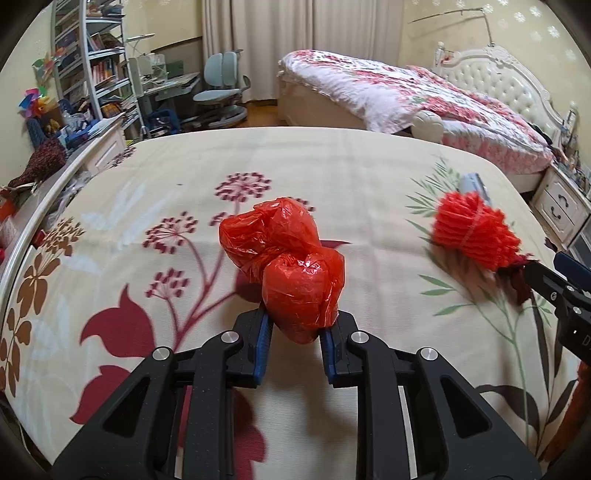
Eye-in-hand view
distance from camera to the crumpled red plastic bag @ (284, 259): 9.6 cm
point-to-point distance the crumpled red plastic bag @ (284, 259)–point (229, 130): 32.5 cm
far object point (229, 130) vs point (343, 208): point (229, 130)
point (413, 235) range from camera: 17.7 cm
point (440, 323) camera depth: 12.4 cm
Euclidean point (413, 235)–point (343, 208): 6.6 cm
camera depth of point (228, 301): 14.0 cm
